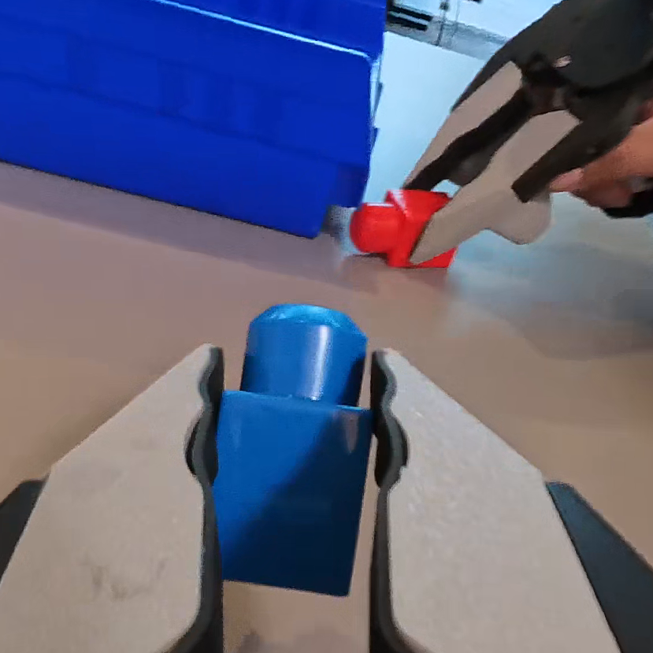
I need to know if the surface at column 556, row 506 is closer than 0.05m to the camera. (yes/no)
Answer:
No.
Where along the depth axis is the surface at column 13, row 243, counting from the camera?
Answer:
That's 0.305m.
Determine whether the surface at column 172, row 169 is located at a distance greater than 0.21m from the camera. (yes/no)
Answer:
Yes.
